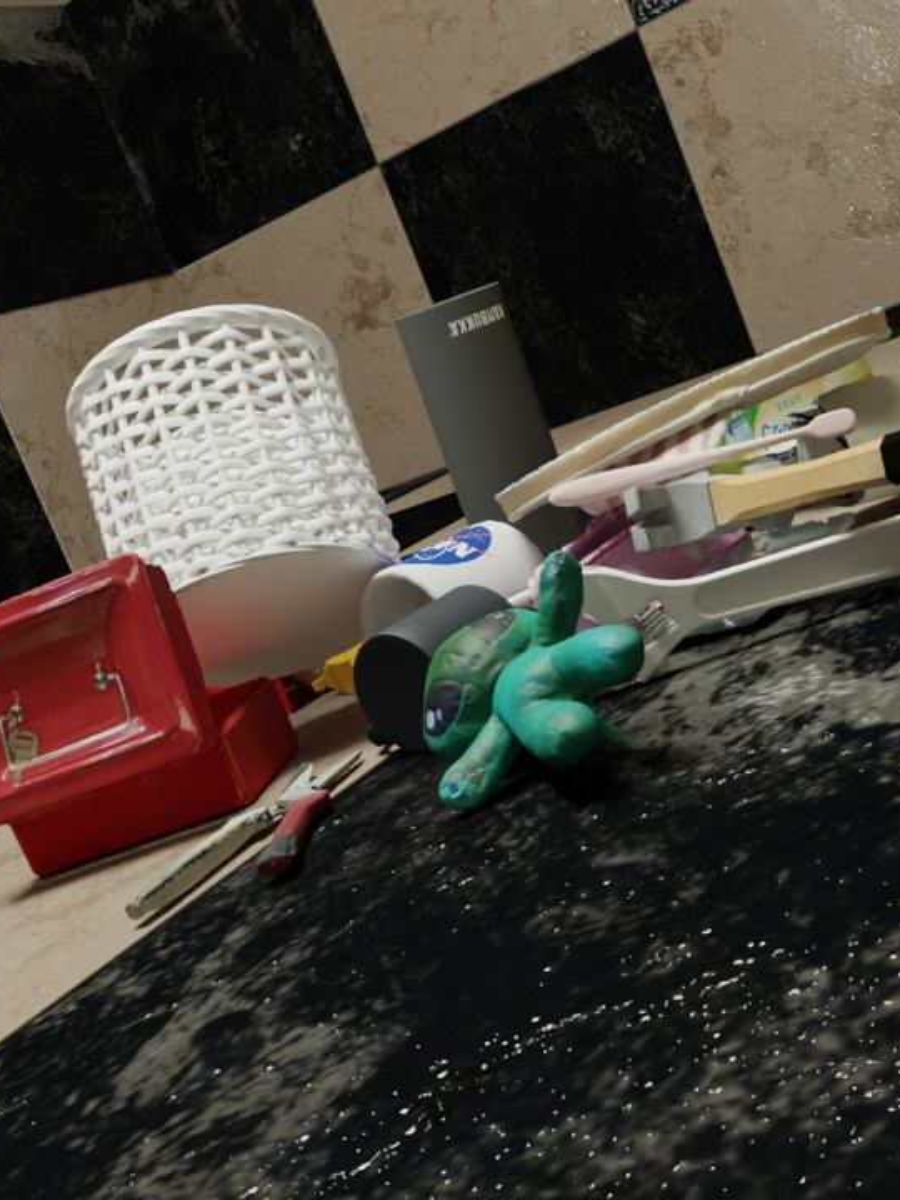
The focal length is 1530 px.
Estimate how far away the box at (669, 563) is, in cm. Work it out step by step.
Edges: (530, 577), (850, 516)
True size ≈ 19.8 cm
Size in pixels = √((850 - 530)² + (577 - 516)²) = 326 px
Distance = focal length × true size / size in pixels = 1530 × 19.8 / 326 = 92.9 cm
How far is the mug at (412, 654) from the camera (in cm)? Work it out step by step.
Edges: (472, 585), (378, 744)
True size ≈ 10.5 cm
Size in pixels = √((472 - 378)² + (744 - 585)²) = 185 px
Distance = focal length × true size / size in pixels = 1530 × 10.5 / 185 = 86.8 cm
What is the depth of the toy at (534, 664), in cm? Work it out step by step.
Edges: (441, 799), (642, 634)
True size ≈ 12.3 cm
Size in pixels = √((642 - 441)² + (799 - 634)²) = 260 px
Distance = focal length × true size / size in pixels = 1530 × 12.3 / 260 = 72.4 cm
